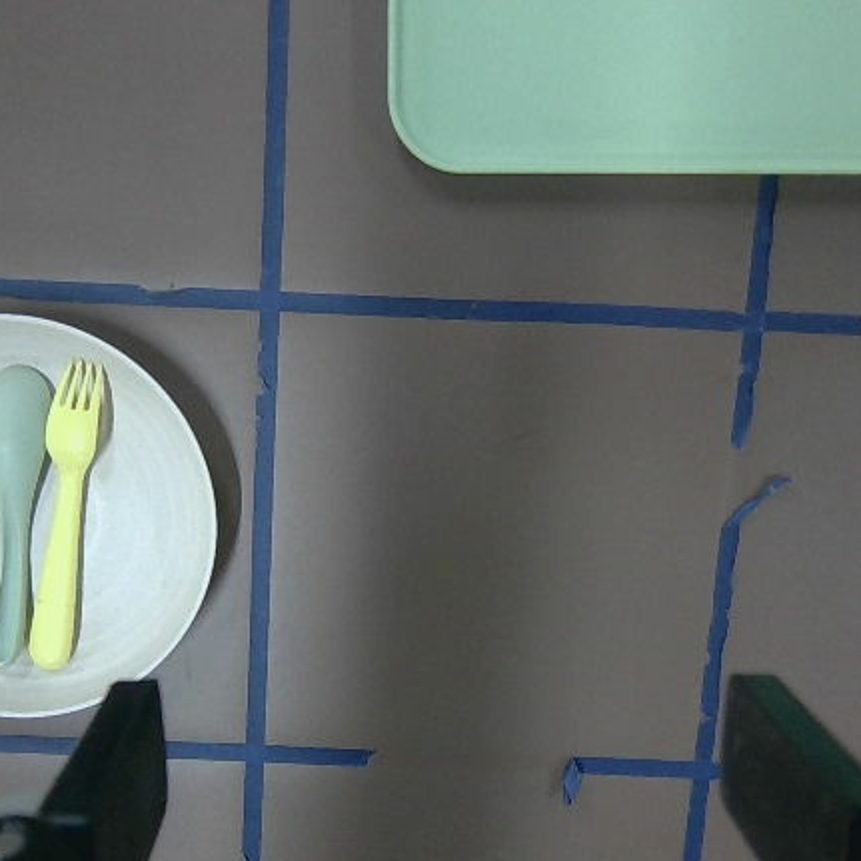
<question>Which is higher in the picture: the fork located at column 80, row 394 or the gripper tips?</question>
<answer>The fork located at column 80, row 394</answer>
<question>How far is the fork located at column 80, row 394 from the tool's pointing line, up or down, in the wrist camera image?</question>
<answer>Up 1.7 centimetres</answer>
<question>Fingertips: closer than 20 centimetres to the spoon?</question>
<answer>No</answer>
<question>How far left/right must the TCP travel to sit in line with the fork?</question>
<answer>Left 16.0 centimetres</answer>
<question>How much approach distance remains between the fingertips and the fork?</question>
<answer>Roughly 29.9 centimetres</answer>
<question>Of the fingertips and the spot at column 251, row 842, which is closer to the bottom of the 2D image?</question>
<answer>The spot at column 251, row 842</answer>
